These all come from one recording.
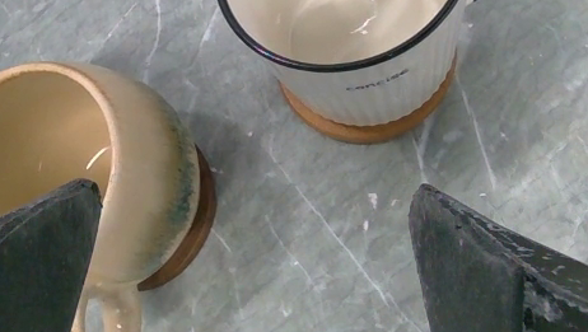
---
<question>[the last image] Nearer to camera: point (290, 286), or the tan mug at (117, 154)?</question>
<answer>tan mug at (117, 154)</answer>
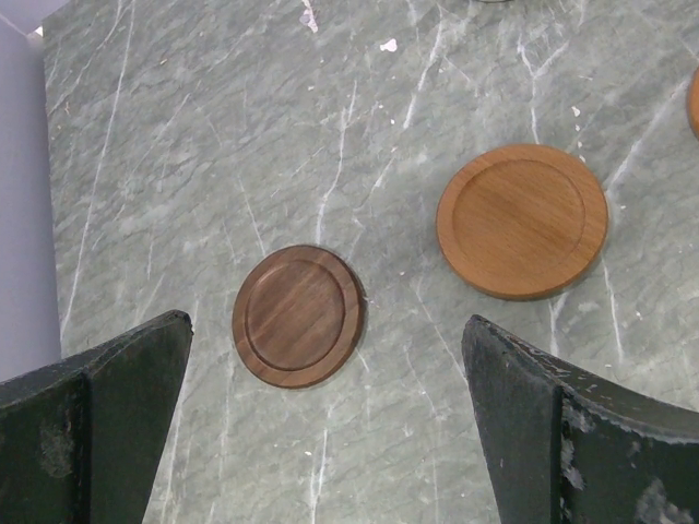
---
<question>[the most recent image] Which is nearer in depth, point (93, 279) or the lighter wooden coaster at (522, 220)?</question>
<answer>lighter wooden coaster at (522, 220)</answer>
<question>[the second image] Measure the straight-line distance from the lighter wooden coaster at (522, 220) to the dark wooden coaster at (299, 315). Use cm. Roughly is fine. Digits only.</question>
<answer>14</answer>
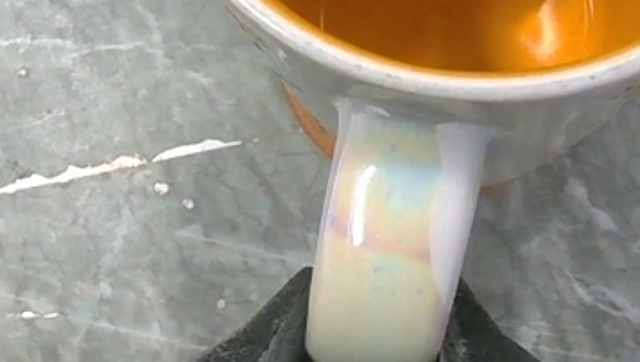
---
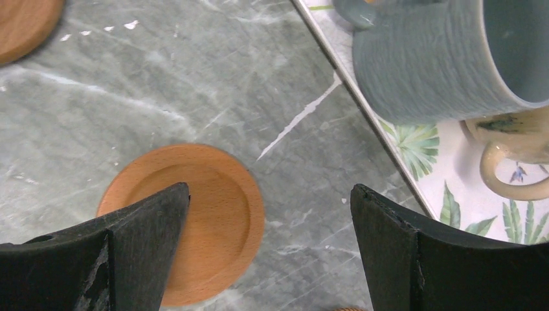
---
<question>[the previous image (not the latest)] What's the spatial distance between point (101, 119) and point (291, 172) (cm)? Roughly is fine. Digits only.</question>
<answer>6</answer>
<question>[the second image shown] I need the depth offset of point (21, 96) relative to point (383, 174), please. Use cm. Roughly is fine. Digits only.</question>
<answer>17</answer>
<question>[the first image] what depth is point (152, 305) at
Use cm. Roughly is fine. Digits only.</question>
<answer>28</answer>
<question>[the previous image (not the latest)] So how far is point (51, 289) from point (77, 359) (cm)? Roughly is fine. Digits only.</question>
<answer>2</answer>
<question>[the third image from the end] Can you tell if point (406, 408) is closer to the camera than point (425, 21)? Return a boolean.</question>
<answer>True</answer>
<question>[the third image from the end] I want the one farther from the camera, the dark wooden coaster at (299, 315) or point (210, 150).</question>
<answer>point (210, 150)</answer>
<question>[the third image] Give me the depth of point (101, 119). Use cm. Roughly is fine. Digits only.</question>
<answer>23</answer>
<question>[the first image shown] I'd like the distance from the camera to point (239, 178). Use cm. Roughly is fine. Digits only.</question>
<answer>29</answer>
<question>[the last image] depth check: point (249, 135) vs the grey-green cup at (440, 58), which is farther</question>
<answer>point (249, 135)</answer>
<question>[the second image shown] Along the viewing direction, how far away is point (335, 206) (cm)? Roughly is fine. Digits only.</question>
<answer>31</answer>
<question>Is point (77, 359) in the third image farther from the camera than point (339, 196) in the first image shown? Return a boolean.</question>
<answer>False</answer>
